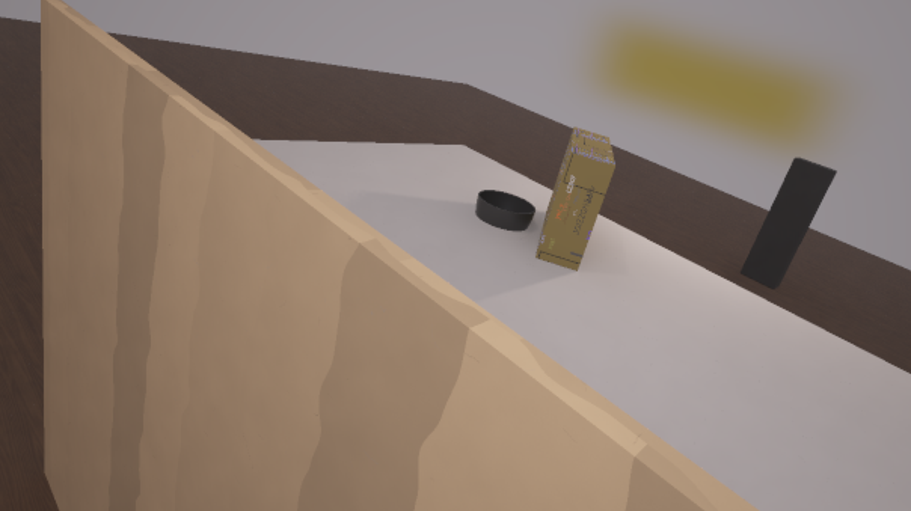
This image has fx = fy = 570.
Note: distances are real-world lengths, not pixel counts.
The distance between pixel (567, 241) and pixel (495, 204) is 0.206 meters.
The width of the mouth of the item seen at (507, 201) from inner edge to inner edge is 0.093 meters.
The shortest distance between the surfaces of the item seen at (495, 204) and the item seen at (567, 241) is 0.020 meters.
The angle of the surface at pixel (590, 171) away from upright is 0 degrees.
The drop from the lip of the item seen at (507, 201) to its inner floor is 0.029 meters.
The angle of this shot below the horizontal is 24 degrees.
